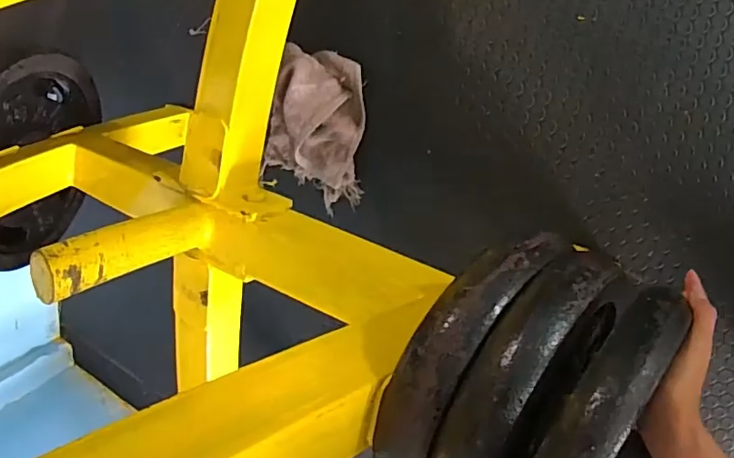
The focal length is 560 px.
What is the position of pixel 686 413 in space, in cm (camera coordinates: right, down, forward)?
(19.8, 11.4, 29.7)

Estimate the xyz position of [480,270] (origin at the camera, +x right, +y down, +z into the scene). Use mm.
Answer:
(72, 26, 350)

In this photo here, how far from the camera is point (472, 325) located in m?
0.328

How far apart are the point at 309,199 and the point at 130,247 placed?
1.343 feet

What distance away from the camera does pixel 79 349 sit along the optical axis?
153.7 centimetres

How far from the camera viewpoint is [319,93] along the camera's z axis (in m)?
0.816

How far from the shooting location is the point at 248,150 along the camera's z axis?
596mm

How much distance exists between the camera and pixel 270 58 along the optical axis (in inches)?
22.17

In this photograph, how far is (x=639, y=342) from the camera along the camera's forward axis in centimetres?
28.9

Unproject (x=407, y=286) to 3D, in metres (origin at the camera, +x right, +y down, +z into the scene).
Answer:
(0.035, 0.050, 0.486)

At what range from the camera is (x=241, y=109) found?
557mm

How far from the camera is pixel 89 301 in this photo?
163.2cm

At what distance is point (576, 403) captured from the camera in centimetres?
27.5
